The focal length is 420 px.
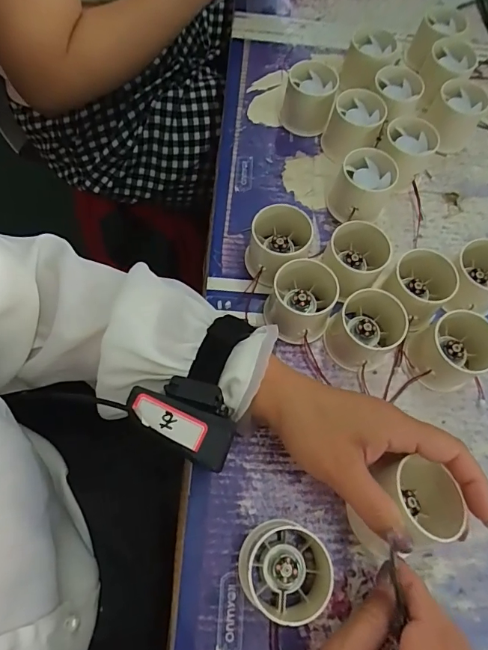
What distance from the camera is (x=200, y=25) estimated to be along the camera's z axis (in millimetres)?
634

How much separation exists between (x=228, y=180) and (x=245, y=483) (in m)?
0.282

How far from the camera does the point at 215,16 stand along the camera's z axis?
2.173 ft

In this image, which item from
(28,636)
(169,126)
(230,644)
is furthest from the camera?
(169,126)

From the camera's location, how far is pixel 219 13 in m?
0.665

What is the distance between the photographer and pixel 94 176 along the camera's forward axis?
59.6cm

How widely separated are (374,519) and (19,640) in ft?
0.637

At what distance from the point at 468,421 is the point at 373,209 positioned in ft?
0.665

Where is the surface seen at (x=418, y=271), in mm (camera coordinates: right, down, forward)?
(152, -47, 368)

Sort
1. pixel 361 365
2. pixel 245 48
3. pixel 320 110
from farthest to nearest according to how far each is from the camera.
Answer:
pixel 245 48 > pixel 320 110 > pixel 361 365

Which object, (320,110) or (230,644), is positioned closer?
(230,644)

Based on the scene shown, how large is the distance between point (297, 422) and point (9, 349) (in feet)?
0.682

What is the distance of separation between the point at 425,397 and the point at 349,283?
0.377ft

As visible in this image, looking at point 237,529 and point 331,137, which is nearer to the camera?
point 237,529

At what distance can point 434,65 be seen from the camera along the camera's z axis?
1.473 ft

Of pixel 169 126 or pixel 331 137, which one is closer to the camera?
pixel 331 137

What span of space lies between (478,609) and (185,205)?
1.996 feet

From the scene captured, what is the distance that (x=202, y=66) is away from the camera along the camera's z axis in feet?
1.990

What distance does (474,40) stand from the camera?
0.535 m

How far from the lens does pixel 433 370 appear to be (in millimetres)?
338

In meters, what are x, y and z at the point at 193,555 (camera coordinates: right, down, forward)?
(-0.035, 0.161, 0.302)

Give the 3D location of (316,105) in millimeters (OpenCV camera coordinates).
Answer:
(74, -225, 428)

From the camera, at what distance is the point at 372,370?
35.9 centimetres
